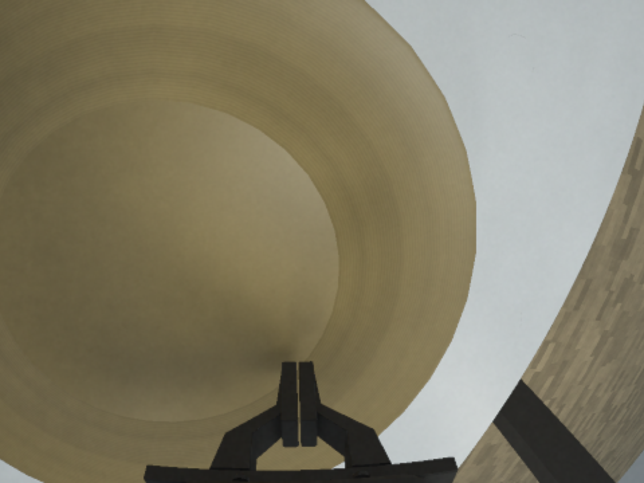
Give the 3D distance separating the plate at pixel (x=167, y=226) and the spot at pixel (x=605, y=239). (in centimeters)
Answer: ~191.9 centimeters
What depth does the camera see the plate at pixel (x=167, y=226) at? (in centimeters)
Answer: ~13.4 centimeters
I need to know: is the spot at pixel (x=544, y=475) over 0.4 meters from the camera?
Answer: Yes
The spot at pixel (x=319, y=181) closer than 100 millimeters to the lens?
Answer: No
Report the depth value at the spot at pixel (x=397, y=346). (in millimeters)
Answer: ~168 millimeters
